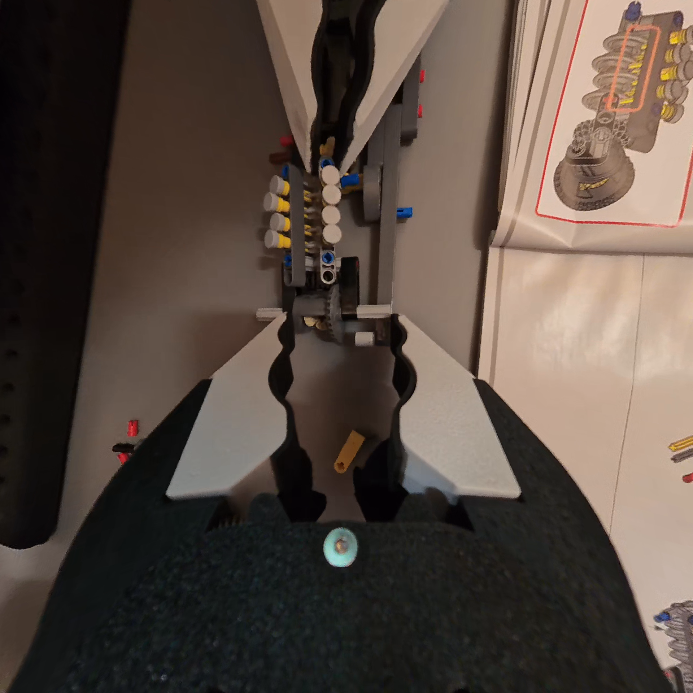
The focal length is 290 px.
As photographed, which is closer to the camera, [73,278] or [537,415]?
[537,415]

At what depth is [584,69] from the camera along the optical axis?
0.126m

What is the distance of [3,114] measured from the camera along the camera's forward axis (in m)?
0.171

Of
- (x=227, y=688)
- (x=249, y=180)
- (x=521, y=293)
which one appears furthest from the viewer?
(x=249, y=180)

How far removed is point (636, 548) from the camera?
13.8cm

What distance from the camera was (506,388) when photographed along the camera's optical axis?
0.145m

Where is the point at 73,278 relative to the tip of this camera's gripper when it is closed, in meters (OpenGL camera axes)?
(-0.172, 0.028, -0.032)

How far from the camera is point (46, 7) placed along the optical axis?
0.161 metres

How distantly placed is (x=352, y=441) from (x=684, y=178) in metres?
0.184

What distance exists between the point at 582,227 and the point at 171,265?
0.220m

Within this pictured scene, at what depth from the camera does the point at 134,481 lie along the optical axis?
6.4 cm

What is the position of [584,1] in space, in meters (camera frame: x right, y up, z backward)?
(0.102, 0.148, -0.124)

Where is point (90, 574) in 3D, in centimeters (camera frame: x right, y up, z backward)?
(-4.4, -3.9, -5.0)

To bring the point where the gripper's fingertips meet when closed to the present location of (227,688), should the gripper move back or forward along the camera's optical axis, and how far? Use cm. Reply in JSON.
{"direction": "back", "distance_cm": 11.6}

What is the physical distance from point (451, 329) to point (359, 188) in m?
0.087

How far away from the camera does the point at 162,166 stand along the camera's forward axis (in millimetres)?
178

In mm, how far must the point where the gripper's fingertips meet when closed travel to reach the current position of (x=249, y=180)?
99

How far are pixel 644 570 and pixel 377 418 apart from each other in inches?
5.59

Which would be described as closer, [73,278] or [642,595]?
[642,595]

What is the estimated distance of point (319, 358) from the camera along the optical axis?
167mm

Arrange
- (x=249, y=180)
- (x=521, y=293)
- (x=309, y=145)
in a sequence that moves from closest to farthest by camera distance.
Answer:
(x=309, y=145) → (x=521, y=293) → (x=249, y=180)

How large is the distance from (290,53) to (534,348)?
154 mm

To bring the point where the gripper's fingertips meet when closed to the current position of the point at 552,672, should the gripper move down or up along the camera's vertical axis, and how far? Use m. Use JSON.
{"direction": "down", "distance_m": 0.057}

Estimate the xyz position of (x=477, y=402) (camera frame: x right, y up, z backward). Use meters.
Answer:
(0.038, -0.016, -0.084)

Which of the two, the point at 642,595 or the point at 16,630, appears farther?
the point at 16,630

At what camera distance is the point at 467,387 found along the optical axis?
89mm

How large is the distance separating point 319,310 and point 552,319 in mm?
111
